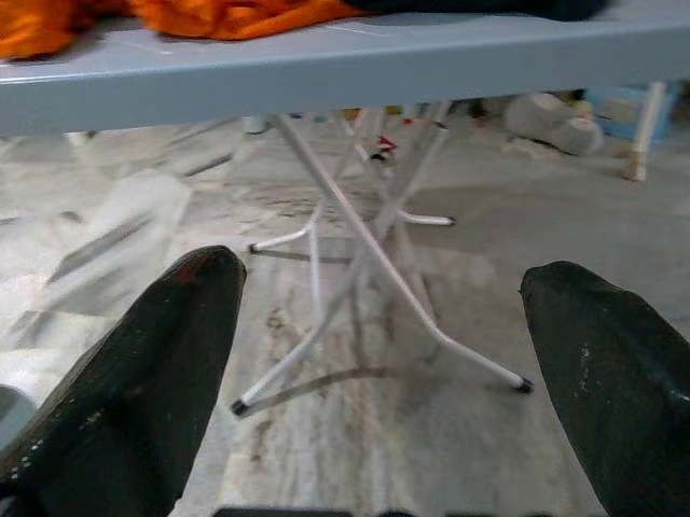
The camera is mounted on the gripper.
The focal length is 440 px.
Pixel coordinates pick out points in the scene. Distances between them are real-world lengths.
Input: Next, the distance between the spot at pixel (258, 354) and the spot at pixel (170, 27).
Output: 30.9 inches
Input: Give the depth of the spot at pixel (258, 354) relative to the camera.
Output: 39.7 inches
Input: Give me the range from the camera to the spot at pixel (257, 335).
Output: 41.3 inches
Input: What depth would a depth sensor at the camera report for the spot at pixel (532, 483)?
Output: 30.5 inches
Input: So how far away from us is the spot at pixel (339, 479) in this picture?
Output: 31.5 inches
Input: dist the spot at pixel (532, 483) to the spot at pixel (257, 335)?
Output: 25.3 inches
